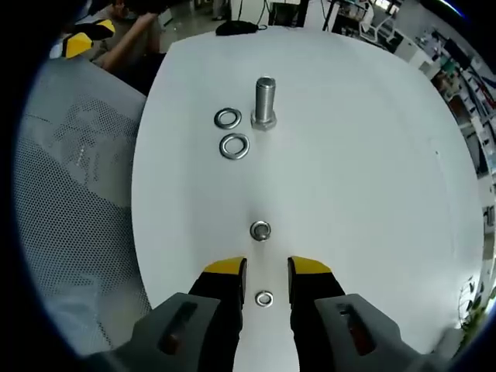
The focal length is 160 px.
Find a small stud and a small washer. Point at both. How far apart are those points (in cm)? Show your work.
Small stud: at (260, 230), depth ≈ 16.8 cm
Small washer: at (264, 298), depth ≈ 14.7 cm
Difference across the image ≈ 7.5 cm
Depth difference = 16.8 - 14.7 = 2.1 cm
Distance = √(difference across the image² + depth difference²) = √(7.5² + 2.1²) = 7.8 cm
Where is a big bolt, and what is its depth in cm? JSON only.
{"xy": [264, 103], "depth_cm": 16.4}
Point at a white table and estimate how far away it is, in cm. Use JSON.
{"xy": [372, 178], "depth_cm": 19.0}
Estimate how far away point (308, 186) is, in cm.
18.3
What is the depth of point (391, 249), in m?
0.162
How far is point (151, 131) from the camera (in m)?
0.201
